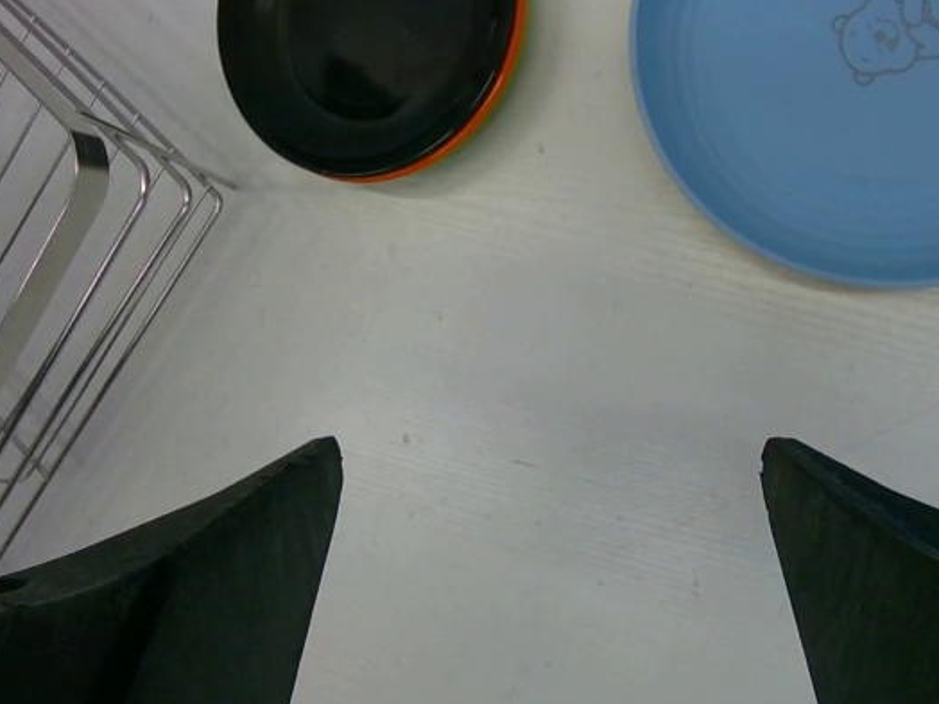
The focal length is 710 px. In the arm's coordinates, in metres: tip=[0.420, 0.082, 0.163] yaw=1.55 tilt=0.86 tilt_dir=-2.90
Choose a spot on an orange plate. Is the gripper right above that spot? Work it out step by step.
Orange plate: pixel (373, 38)
Going straight down, the gripper lands at: (662, 390)
Gap right in the picture ≈ -0.130 m
Gap up in the picture ≈ 0.164 m
Picture right, in the arm's axes = (cos(yaw), sin(yaw)) = (cos(1.55), sin(1.55)) = (0.021, 1.000)
Picture up, in the arm's axes = (-sin(yaw), cos(yaw)) = (-1.000, 0.021)
Move = gap right × picture right + gap up × picture up = -0.130 × (0.021, 1.000) + 0.164 × (-1.000, 0.021) = (-0.167, -0.127) m
Target = tip + move = (0.420, 0.082) + (-0.167, -0.127) = (0.253, -0.045) m
Distance to move = √((-0.167)² + (-0.127)²) = 0.210 m
Lined up (within 0.02 m)? 0.210 ≥ 0.02, so no
